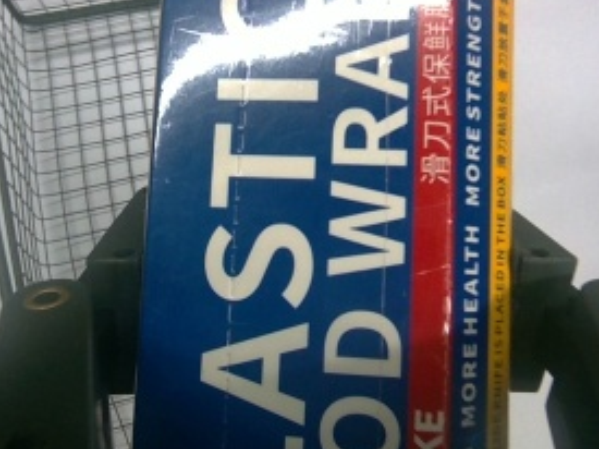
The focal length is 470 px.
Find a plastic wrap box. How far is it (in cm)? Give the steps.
Location: (319, 240)
Edges: (146, 229), (510, 232)
Size in pixels = √((510 - 146)² + (232 - 229)²) = 364 px
Physical size ≈ 5.5 cm
Distance from the camera = focal length × physical size / size in pixels = 470 × 5.5 / 364 = 7.1 cm
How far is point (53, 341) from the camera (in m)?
0.063
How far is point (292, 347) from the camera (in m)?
0.070
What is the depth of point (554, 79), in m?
0.319
